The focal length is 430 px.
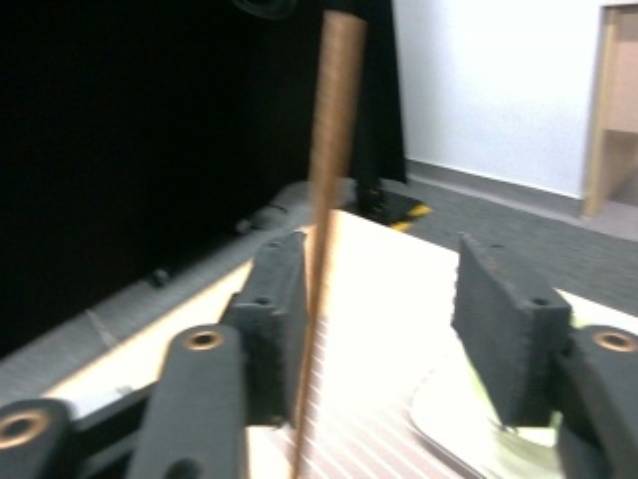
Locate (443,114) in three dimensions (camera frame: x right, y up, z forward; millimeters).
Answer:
(504, 503, 1719)

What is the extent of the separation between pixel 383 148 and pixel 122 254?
98.9 centimetres

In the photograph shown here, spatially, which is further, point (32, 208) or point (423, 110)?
point (423, 110)

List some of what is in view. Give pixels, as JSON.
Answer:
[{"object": "chopstick", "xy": [325, 200]}]

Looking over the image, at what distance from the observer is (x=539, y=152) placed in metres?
1.470

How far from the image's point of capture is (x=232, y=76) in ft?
4.812

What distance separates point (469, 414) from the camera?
1.143 feet

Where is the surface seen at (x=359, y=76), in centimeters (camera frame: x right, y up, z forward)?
(14.2, 55.7, 147.5)

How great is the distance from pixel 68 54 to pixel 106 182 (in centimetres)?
36.0

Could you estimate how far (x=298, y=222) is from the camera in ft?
5.973

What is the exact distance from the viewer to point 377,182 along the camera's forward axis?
170.7 cm

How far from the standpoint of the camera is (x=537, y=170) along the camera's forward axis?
151.3 cm

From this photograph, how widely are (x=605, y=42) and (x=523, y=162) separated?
1.554 feet

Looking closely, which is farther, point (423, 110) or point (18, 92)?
point (423, 110)

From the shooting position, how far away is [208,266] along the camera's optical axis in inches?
67.60

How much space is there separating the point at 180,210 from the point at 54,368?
640 millimetres

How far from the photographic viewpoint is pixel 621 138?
1.411 metres

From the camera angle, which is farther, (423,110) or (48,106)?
(423,110)
